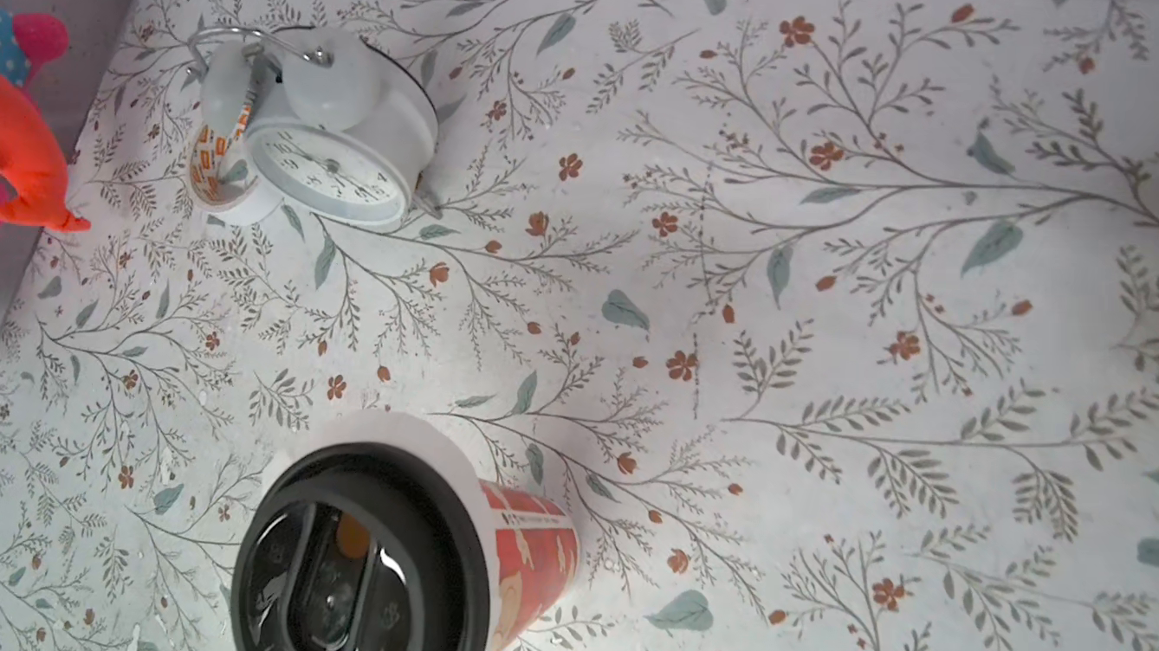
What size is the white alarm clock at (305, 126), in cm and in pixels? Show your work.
Real span ≈ 13.3 cm
Endpoints: (204, 126), (438, 127)
Span in pixels = √((438 - 204)² + (127 - 126)²) = 234 px
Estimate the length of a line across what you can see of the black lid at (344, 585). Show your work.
Real span ≈ 8.0 cm
Endpoints: (243, 545), (484, 642)
Span in pixels = √((484 - 243)² + (642 - 545)²) = 260 px
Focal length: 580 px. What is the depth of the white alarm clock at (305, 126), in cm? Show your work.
Depth = focal length × real span / span in pixels = 580 × 13.3 / 234 = 33.0 cm
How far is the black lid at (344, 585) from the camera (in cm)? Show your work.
Depth = focal length × real span / span in pixels = 580 × 8.0 / 260 = 17.8 cm
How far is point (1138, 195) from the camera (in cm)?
27.2
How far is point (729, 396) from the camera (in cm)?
32.1
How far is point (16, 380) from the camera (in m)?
0.548
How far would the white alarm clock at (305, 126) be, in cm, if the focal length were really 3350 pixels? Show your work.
Depth = focal length × real span / span in pixels = 3350 × 13.3 / 234 = 190.4 cm
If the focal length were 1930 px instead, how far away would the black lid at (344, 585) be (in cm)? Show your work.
Depth = focal length × real span / span in pixels = 1930 × 8.0 / 260 = 59.4 cm
